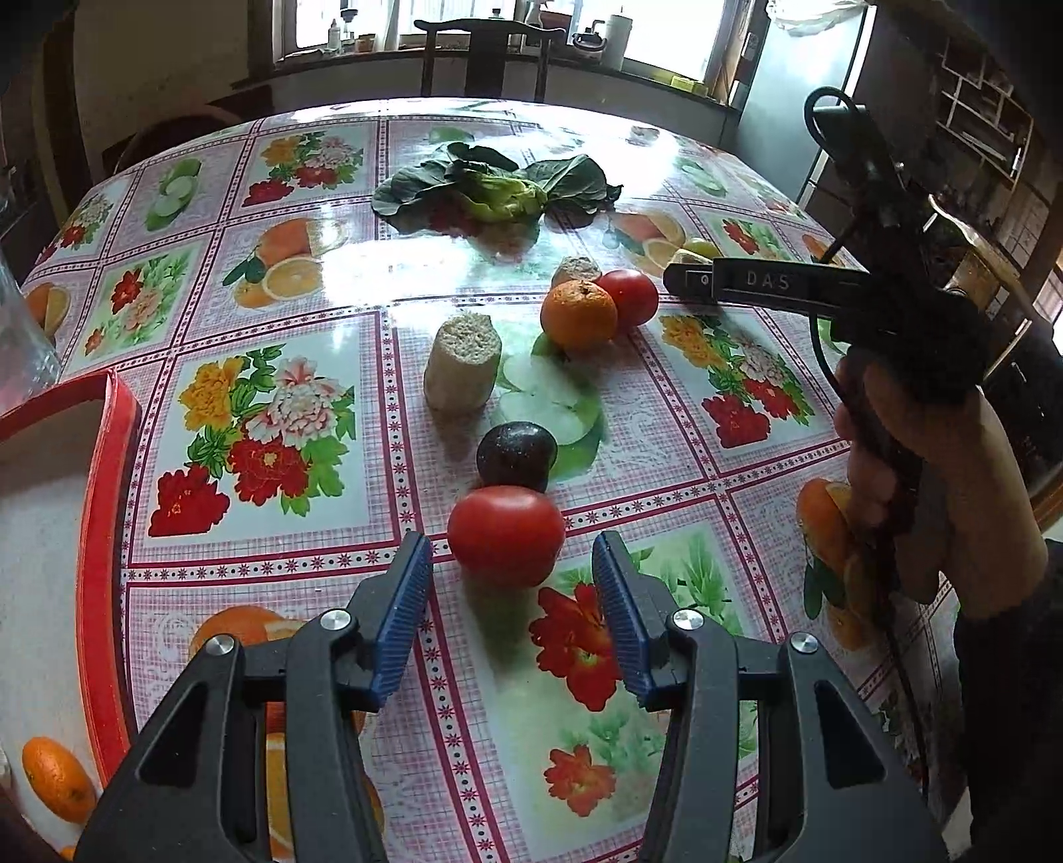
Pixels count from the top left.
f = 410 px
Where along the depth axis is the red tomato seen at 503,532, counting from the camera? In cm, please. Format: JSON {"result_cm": 10.8}
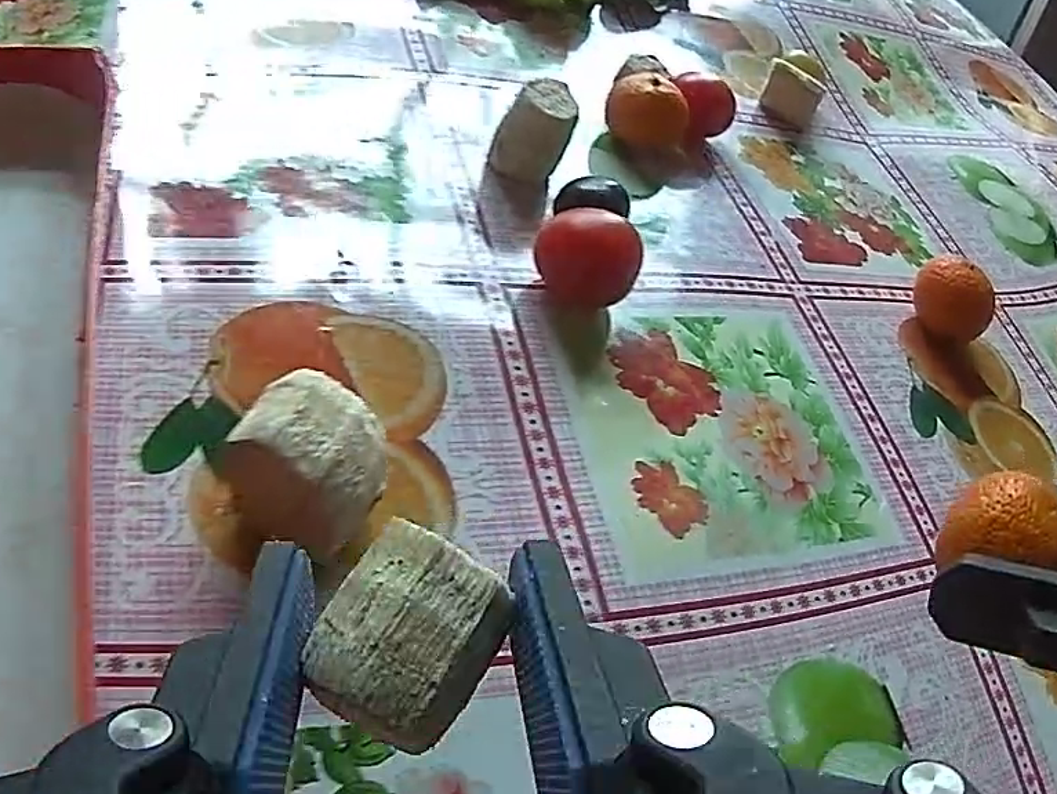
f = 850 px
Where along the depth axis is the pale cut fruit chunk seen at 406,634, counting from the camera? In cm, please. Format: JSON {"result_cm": 10.6}
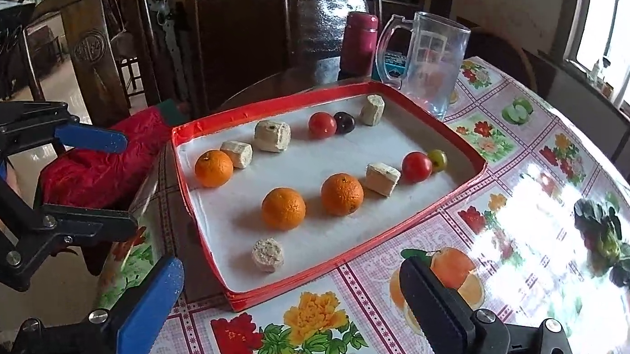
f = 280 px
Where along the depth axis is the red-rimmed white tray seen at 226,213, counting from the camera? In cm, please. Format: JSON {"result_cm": 23.6}
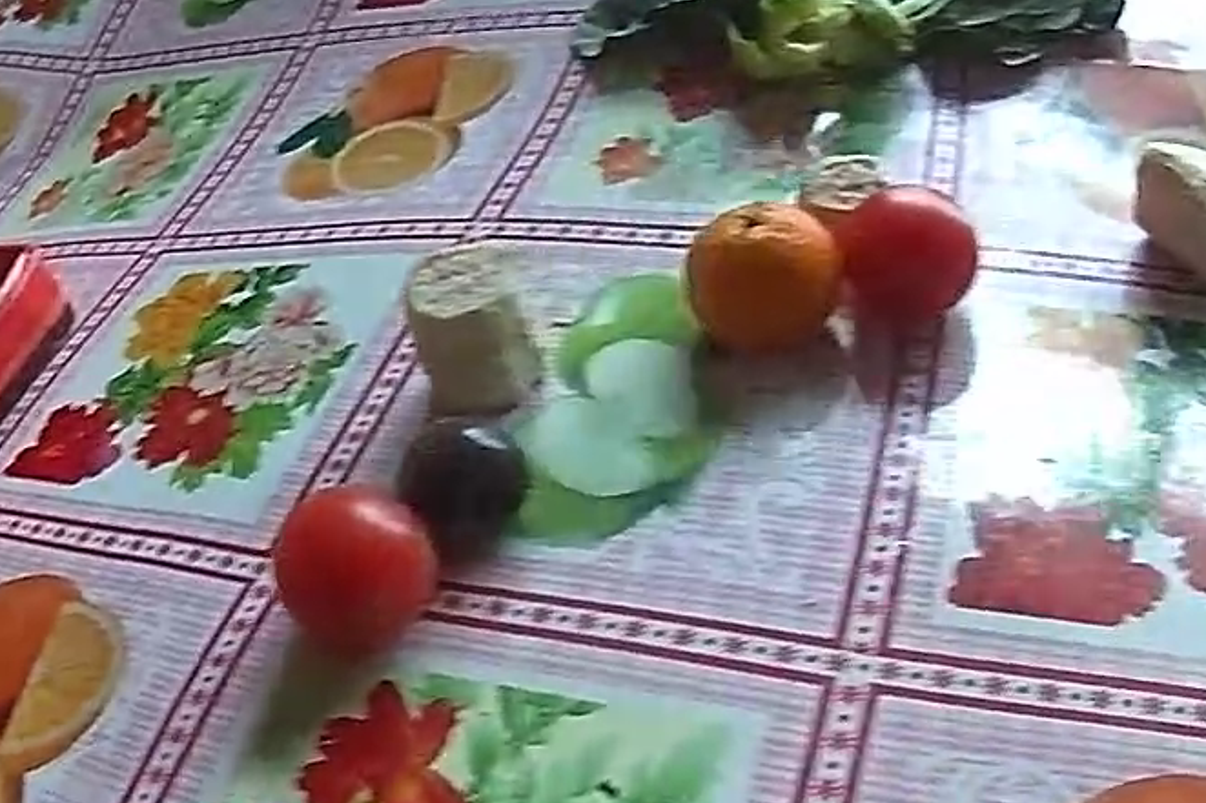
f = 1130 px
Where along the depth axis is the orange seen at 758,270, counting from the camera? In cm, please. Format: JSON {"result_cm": 23.3}
